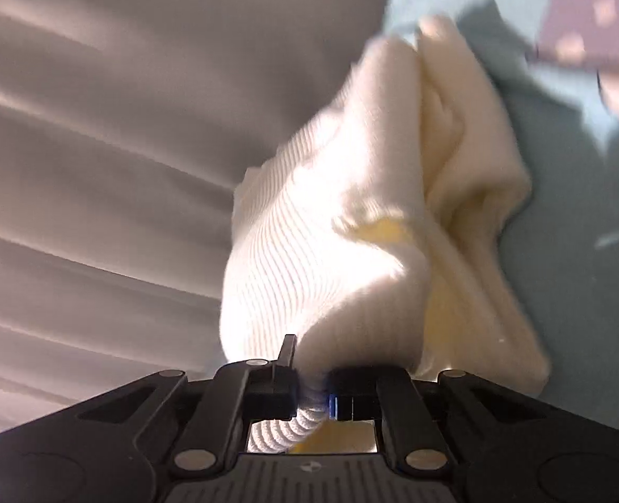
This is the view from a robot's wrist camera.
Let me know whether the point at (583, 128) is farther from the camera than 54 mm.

Yes.

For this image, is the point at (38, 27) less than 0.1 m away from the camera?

No.

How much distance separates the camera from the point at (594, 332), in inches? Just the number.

3.6

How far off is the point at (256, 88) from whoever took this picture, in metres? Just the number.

0.376

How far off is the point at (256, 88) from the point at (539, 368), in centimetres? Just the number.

36.2

